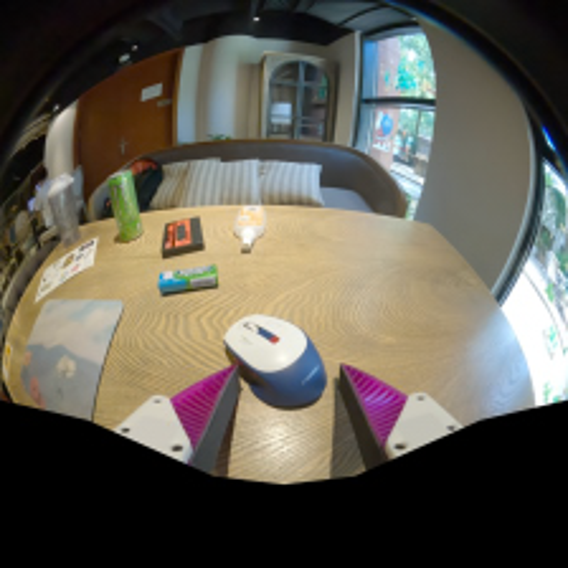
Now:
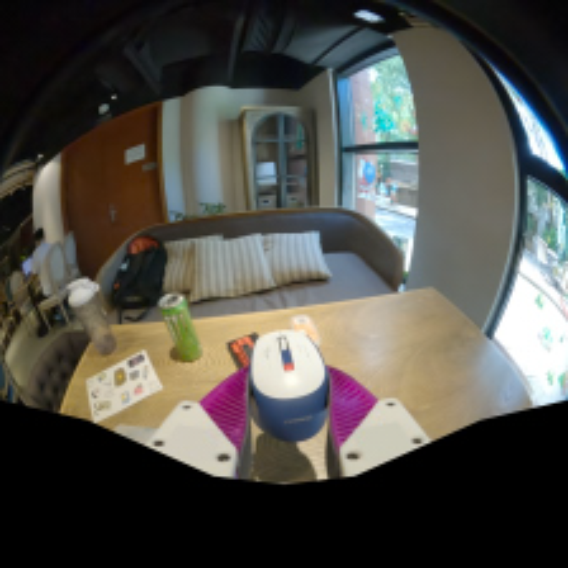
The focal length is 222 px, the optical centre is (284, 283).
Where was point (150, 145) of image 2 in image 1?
[168, 84]
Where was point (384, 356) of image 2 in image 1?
[343, 260]
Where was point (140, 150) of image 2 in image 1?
[157, 89]
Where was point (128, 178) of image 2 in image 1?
[142, 114]
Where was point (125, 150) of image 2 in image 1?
[142, 89]
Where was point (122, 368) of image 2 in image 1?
[73, 254]
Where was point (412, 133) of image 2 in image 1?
[431, 92]
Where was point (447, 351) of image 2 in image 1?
[436, 282]
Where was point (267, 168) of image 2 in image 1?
[282, 108]
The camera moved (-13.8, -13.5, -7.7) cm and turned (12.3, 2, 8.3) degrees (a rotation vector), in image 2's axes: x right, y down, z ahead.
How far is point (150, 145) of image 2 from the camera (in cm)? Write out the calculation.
Match in image 1: (168, 84)
Lens distortion: too large to triangulate
Estimated depth ≈ 213.4 cm
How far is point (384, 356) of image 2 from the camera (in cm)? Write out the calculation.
Match in image 1: (343, 260)
Lens distortion: too large to triangulate
Estimated depth ≈ 44.2 cm
